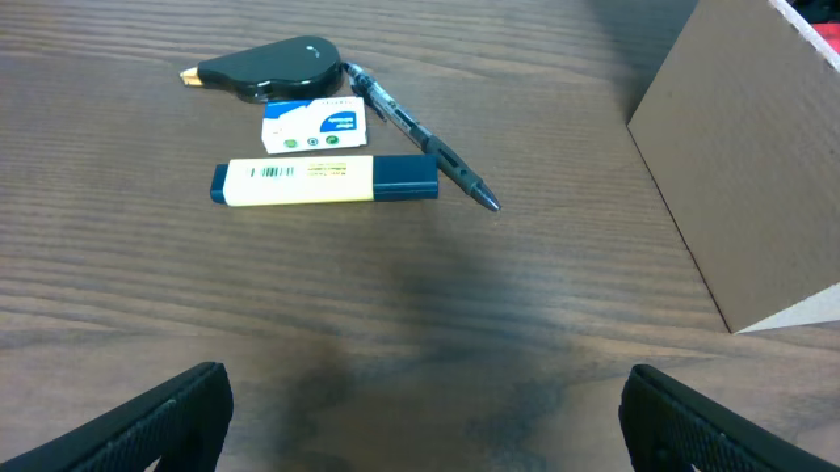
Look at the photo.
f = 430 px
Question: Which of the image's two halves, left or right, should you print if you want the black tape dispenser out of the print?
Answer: right

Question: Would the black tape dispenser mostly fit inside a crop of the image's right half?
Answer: no

